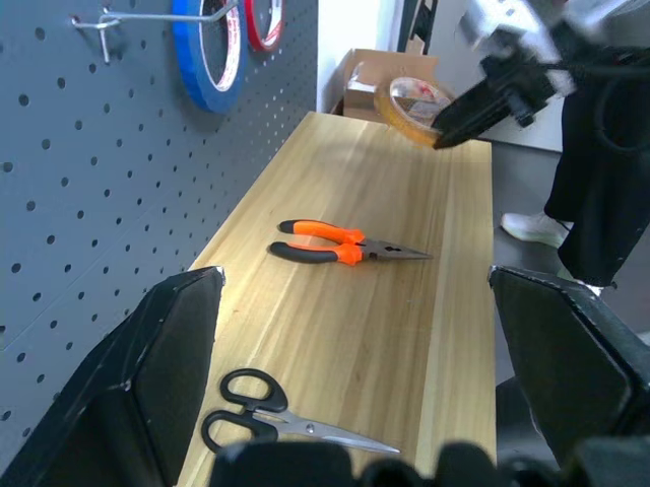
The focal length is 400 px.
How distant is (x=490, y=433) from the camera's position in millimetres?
281

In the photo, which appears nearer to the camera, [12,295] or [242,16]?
[12,295]

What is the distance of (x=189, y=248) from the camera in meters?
0.377

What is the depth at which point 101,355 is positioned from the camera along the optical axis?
0.065 m

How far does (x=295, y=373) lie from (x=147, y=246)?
15.5 cm

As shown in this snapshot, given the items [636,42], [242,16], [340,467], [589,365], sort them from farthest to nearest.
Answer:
[242,16] > [636,42] > [589,365] > [340,467]

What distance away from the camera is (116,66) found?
0.238 metres

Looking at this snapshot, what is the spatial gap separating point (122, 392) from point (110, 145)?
0.236m

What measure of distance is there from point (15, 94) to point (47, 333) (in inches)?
5.44

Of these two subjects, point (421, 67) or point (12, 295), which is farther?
point (421, 67)

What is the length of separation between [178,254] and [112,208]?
10.0cm

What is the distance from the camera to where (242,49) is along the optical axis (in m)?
0.341

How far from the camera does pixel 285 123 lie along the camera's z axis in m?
0.550

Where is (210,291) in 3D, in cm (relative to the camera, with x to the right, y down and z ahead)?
(-2.8, 1.0, 9.6)

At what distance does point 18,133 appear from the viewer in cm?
19.2

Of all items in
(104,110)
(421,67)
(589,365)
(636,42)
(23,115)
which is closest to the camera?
(589,365)

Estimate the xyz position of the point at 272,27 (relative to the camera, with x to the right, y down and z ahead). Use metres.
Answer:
(-0.055, -0.235, 0.413)

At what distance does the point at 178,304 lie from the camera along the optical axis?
76 mm

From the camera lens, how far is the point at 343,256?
398 mm

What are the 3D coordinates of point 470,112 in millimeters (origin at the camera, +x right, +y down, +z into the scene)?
(132, -124, 354)

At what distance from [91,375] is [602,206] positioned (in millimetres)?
1241

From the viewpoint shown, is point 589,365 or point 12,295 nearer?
point 589,365

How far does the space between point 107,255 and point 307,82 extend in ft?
1.412
